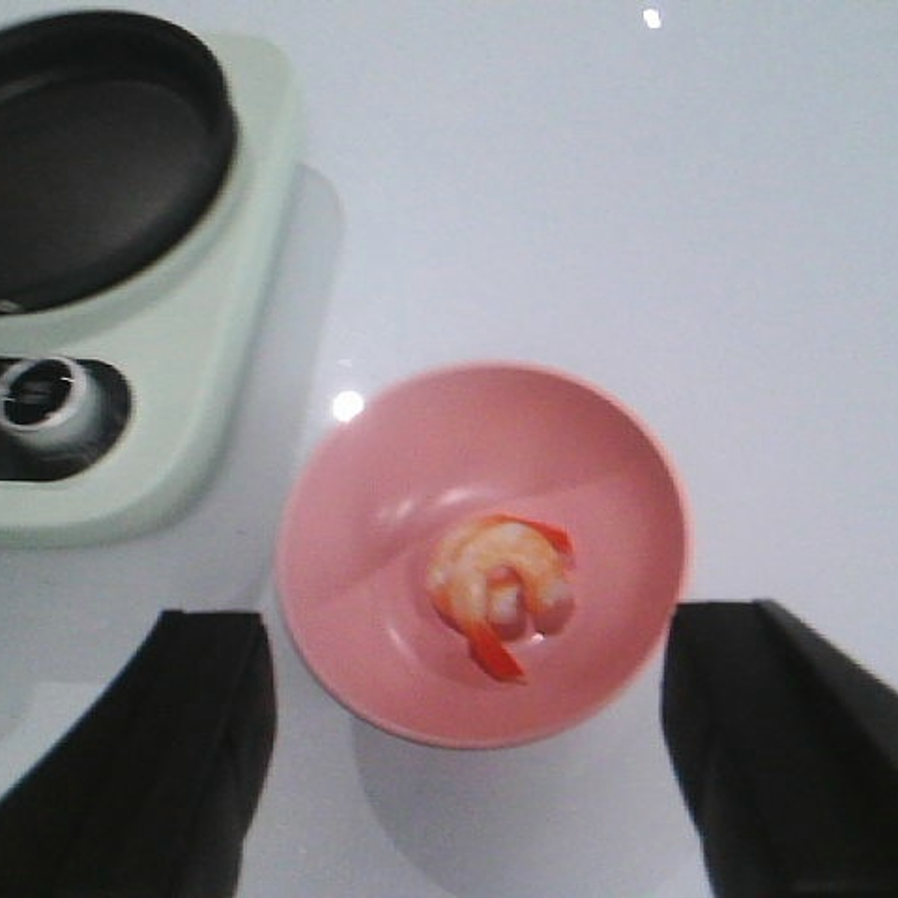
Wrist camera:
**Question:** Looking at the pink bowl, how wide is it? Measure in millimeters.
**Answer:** 133

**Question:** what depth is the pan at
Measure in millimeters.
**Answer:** 403

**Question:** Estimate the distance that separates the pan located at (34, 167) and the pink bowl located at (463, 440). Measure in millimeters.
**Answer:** 228

